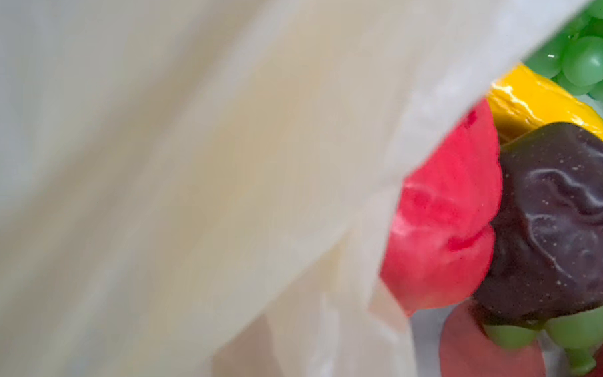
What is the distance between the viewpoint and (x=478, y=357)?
13.6 centimetres

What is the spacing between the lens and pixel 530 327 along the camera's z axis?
0.129m

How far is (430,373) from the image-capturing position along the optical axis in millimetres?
130

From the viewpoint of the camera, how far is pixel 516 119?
137 mm

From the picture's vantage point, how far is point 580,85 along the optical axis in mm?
186

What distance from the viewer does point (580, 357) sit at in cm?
13.2

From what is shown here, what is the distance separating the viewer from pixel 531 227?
0.107 m

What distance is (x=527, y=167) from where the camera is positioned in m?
0.112
